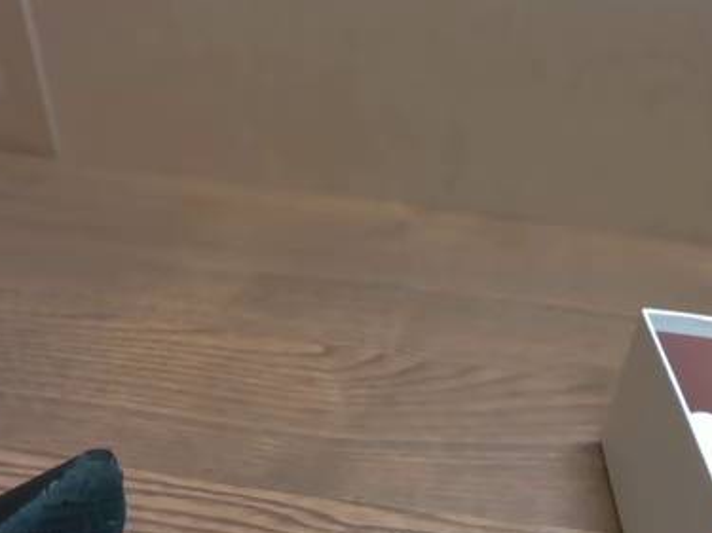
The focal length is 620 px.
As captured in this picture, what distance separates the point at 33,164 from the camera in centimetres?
66.1

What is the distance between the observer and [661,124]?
536mm

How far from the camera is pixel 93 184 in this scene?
62.2 cm

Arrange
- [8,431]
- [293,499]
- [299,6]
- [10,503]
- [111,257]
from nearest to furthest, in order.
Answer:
[10,503], [293,499], [8,431], [111,257], [299,6]

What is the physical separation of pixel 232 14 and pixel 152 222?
0.658ft

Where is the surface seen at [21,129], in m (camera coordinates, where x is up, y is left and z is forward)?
(0.140, 0.339, 0.672)

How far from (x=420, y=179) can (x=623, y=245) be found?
0.680 ft

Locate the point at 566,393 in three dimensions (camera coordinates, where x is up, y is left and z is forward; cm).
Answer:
(-8.0, -13.3, 37.7)

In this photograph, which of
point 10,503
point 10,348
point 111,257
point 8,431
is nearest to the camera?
point 10,503

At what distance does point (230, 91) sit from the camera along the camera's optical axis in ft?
1.985

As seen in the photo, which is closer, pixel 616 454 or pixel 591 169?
pixel 616 454

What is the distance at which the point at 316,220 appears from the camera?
0.579m

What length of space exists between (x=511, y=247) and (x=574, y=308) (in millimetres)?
104

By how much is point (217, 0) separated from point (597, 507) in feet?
1.673

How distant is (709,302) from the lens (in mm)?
481

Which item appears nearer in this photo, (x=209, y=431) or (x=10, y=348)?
(x=209, y=431)

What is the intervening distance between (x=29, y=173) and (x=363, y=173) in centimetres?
32.6

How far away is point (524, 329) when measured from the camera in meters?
0.439

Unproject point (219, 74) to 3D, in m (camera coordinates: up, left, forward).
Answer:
(0.181, 0.127, 0.599)

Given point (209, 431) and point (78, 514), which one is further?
point (209, 431)

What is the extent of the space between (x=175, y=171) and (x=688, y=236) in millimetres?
524

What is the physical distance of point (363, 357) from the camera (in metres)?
0.404

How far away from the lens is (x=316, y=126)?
0.604 metres
